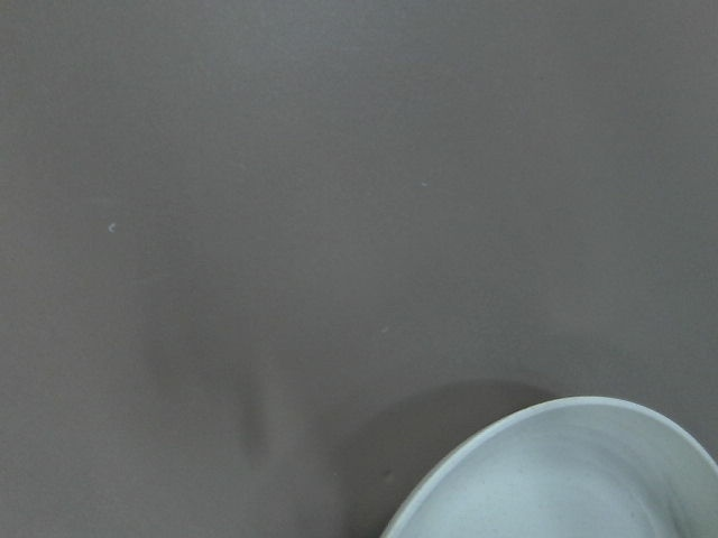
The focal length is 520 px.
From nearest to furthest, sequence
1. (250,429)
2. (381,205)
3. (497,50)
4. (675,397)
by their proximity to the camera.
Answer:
(250,429) → (381,205) → (497,50) → (675,397)

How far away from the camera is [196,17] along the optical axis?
0.590ft

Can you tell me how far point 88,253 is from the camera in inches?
6.40

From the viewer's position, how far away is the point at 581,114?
24.1cm

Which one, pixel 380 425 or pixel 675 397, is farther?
pixel 675 397

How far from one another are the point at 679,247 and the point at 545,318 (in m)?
0.092

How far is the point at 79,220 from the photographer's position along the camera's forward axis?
6.39 inches

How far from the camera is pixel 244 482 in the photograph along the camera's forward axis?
17.5cm

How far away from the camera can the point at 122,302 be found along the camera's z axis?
0.542 feet

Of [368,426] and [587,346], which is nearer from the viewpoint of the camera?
[368,426]

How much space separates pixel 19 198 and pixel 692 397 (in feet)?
0.973

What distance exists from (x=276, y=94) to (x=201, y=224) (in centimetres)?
5.5

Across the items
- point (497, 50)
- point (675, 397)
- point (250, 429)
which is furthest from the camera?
point (675, 397)

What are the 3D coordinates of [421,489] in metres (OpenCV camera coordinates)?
(0.021, 0.073, 0.175)

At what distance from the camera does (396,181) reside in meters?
0.204

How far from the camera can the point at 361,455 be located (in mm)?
191

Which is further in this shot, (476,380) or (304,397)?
(476,380)

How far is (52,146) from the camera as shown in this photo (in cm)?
16.1

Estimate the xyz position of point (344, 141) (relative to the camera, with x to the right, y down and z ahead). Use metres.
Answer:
(-0.006, -0.049, 0.197)

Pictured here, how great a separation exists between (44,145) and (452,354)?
0.524ft

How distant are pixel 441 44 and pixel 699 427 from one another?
8.72 inches

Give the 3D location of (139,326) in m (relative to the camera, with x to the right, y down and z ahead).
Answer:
(-0.070, 0.017, 0.167)

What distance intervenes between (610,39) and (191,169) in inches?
8.22
